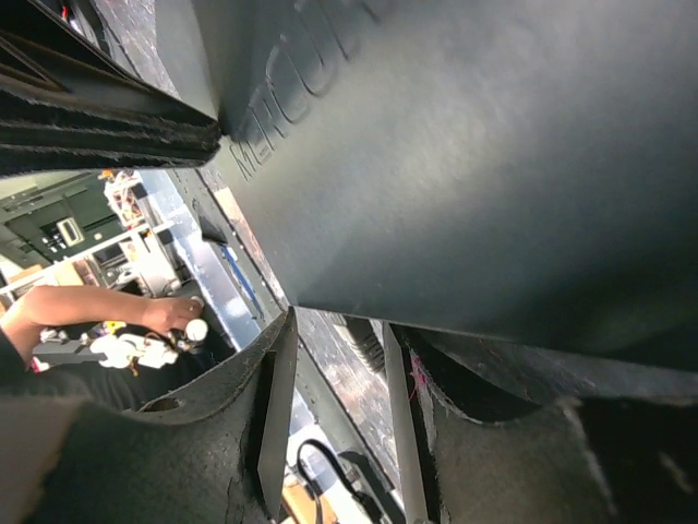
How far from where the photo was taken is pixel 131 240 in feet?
11.611

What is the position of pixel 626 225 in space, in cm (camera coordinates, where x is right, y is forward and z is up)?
(2.5, 3.8, 0.3)

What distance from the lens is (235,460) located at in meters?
0.066

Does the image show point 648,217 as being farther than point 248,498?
No

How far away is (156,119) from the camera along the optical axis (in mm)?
107

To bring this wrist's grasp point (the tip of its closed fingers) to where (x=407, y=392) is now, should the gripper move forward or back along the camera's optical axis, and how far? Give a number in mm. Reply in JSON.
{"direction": "back", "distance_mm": 48}

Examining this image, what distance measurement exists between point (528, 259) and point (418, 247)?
0.020m

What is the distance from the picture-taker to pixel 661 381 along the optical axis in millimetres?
71

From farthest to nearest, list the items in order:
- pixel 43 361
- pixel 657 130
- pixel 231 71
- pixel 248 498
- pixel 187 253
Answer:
1. pixel 43 361
2. pixel 187 253
3. pixel 231 71
4. pixel 248 498
5. pixel 657 130

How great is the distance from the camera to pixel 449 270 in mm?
61

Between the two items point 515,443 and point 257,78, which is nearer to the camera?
point 515,443

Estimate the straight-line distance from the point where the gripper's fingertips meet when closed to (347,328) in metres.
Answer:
0.003

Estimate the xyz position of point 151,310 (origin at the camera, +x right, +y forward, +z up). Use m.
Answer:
(-0.430, 0.932, -0.104)

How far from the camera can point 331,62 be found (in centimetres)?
6.1

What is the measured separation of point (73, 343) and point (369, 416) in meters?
0.916

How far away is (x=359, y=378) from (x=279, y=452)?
122 mm

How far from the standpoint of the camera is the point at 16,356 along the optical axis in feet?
2.857

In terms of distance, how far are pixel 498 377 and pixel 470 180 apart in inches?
3.10

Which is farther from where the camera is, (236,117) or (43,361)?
(43,361)

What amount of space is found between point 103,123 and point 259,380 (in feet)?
0.231

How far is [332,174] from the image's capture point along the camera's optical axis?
3.06 inches

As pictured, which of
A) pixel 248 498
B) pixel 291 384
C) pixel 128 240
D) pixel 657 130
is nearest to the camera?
pixel 657 130

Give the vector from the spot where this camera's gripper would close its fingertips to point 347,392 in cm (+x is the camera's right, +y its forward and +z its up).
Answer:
(0.2, 11.5, -5.9)

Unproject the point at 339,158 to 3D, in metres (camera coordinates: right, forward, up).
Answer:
(-0.001, 0.073, 0.018)

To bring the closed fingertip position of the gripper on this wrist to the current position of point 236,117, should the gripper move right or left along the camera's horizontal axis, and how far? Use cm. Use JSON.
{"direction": "left", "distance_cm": 2.6}

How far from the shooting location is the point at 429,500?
0.252ft

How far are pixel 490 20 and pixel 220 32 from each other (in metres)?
0.072
